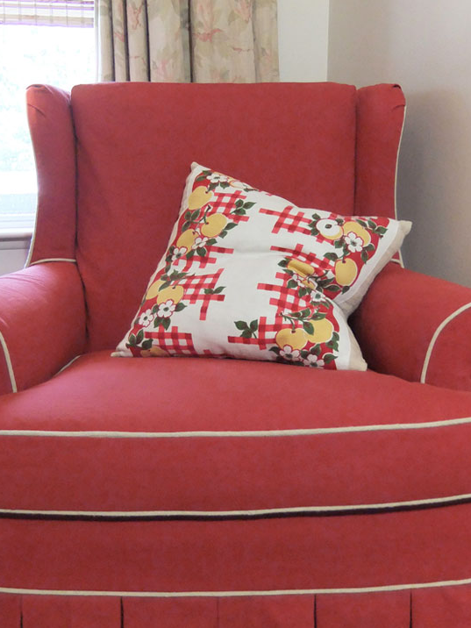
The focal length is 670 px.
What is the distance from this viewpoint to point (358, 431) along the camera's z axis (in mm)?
886

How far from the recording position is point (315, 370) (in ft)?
3.62

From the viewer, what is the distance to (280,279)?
1156 mm

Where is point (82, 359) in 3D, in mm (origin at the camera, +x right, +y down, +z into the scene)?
(-294, 87, 1269)

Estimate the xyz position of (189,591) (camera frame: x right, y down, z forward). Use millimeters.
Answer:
(-63, 382, 914)

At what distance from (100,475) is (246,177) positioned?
85 centimetres

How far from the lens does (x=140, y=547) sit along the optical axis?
889 mm

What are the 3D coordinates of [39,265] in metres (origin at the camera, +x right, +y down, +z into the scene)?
(-0.41, -0.10, 1.40)

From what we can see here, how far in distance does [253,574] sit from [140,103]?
3.41 ft

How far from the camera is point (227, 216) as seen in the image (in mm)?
1251

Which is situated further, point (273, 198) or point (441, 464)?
point (273, 198)

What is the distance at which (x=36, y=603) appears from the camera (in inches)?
35.9

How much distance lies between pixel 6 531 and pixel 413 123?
1.33 metres

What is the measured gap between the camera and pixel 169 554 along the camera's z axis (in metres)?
0.89

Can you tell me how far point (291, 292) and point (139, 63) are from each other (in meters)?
1.03

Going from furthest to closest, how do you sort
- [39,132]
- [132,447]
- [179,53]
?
1. [179,53]
2. [39,132]
3. [132,447]

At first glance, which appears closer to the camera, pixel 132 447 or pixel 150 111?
pixel 132 447

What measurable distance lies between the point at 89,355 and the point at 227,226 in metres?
0.37

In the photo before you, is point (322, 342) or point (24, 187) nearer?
point (322, 342)

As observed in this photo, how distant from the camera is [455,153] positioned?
150 cm

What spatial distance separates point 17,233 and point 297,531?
1438 mm

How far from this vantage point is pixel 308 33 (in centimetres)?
211

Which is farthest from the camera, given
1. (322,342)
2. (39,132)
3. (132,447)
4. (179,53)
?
(179,53)
